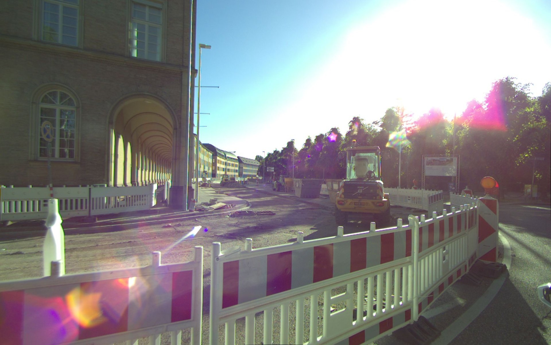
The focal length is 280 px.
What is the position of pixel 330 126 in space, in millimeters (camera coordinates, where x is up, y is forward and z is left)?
(8202, 50216, -9412)

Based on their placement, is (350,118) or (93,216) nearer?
(93,216)

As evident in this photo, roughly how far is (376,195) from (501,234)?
11.1ft

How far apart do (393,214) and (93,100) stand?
13.0 meters

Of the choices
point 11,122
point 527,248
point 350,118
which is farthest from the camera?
point 350,118

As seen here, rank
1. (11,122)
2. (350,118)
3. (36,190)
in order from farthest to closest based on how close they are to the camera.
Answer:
(350,118) → (11,122) → (36,190)

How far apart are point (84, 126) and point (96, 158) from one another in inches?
48.5

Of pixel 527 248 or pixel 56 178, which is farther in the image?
pixel 56 178

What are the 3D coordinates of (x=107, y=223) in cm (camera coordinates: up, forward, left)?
(-148, 888, 535)

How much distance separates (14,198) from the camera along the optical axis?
8342 millimetres

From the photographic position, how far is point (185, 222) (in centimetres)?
986

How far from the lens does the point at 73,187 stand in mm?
9150

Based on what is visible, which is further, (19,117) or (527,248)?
(19,117)

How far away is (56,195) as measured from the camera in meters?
8.92

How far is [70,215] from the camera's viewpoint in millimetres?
9488

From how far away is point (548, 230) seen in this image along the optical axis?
8477mm

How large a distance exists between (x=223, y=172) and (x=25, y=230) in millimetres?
53400

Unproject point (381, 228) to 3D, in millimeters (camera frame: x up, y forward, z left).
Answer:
(-1626, 8873, -3253)

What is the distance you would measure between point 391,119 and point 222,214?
29.7m

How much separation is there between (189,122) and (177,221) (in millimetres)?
4752

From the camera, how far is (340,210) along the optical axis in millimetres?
10090

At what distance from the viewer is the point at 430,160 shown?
2443 centimetres

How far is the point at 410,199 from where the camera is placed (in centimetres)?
1462
